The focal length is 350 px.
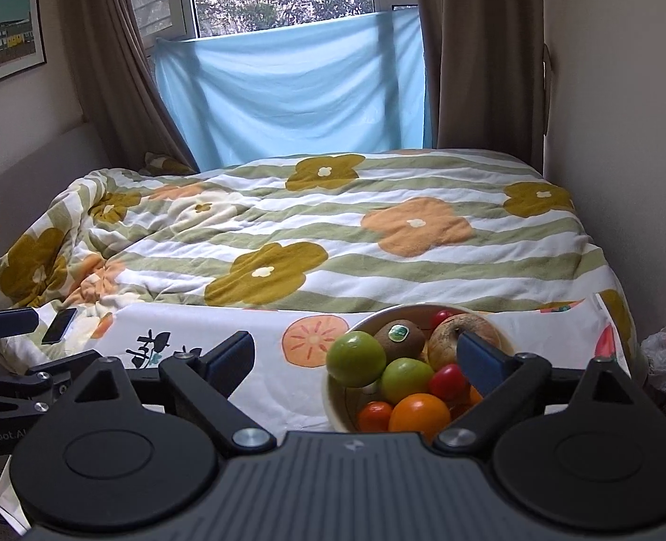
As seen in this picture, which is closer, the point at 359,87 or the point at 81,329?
the point at 81,329

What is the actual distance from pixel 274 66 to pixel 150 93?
63.2 centimetres

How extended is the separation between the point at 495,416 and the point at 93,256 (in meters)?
1.235

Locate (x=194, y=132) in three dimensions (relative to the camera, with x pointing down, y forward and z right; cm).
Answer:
(-69.6, 160.7, -71.8)

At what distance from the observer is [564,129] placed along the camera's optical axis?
1023 millimetres

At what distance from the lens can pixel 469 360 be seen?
121mm

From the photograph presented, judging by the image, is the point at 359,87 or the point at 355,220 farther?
the point at 359,87

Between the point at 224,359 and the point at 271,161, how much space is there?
1.345 metres

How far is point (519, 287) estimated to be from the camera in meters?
0.655

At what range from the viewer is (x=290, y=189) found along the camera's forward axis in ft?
3.892

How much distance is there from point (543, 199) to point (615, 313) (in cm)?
46.9

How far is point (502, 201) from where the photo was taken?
3.062ft

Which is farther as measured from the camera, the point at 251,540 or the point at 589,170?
the point at 589,170

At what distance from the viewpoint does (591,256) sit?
648 millimetres

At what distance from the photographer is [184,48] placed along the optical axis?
4.373 feet

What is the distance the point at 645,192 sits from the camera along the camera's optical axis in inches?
24.74

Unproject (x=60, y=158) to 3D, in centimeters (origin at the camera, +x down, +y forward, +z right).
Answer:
(-47.6, 116.6, -124.1)

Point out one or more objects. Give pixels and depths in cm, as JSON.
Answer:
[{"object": "stickered kiwi", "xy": [399, 336], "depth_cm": 34.5}, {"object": "bowl", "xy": [339, 411], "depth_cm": 30.7}, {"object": "apple", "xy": [444, 340], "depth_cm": 30.9}, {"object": "red cherry tomato", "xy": [448, 382], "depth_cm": 27.4}]
